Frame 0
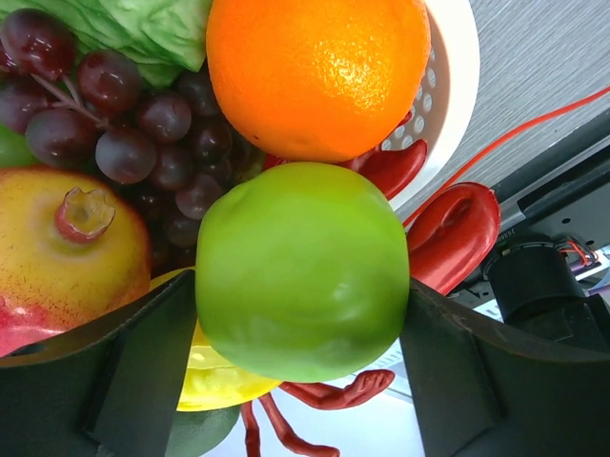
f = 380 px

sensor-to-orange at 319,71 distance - 10.7 cm
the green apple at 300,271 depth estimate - 10.6 cm
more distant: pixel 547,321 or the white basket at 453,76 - Pixel 547,321
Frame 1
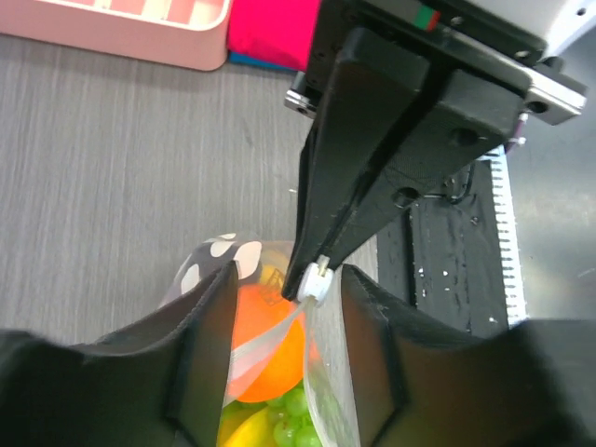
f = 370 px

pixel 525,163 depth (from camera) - 45.5 cm
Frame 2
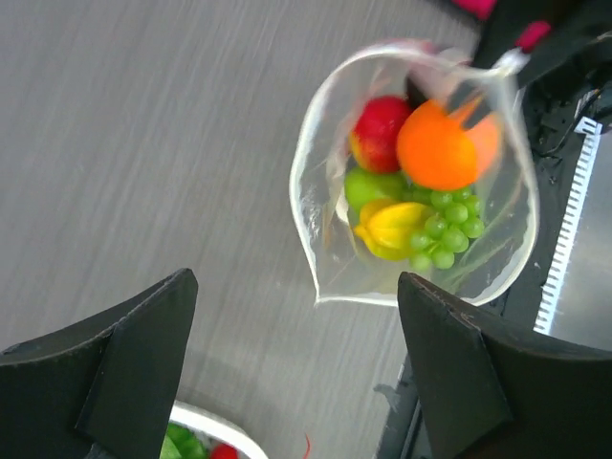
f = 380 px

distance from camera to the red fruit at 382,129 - 32.7 cm
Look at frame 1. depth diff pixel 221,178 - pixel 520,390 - 37.6 cm
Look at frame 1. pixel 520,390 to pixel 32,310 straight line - 44.7 cm
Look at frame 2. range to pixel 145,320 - 9.9 cm
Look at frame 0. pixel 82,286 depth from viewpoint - 12.1 cm
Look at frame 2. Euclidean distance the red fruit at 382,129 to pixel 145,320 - 27.6 cm
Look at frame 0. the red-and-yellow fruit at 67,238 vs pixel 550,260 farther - Pixel 550,260
